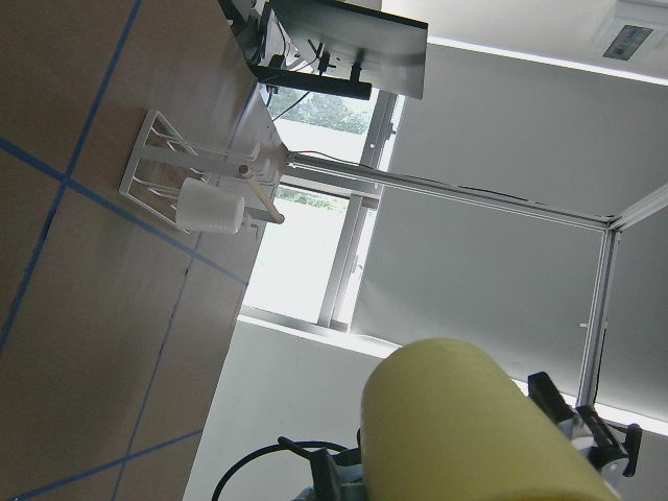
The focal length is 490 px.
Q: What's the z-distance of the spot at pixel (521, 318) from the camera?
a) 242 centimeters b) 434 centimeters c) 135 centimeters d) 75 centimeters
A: a)
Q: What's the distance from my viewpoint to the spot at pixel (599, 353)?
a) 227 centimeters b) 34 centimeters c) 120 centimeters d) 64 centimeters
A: c)
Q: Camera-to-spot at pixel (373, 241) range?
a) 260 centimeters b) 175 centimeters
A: a)
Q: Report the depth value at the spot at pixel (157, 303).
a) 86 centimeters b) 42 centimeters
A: a)
